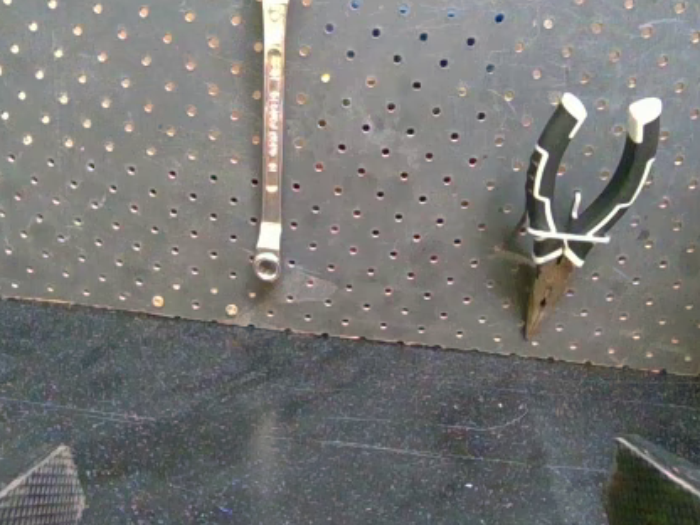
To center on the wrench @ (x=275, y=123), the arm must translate left.
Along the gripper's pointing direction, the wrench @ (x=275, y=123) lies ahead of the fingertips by 248 mm.
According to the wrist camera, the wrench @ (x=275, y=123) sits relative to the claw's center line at 11 mm up.
